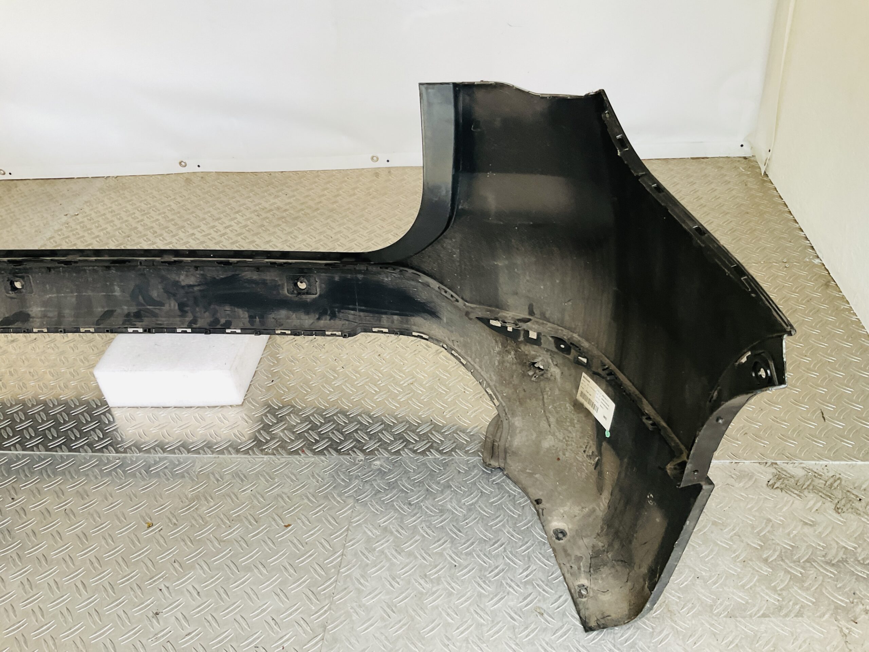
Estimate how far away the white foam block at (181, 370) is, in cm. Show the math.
Endpoints: (94, 370), (256, 370)
True size ≈ 31.0 cm
Size in pixels = 256 - 94 = 162 px
Focal length ≈ 730 px
Depth = focal length × true size / size in pixels = 730 × 31.0 / 162 = 139.7 cm
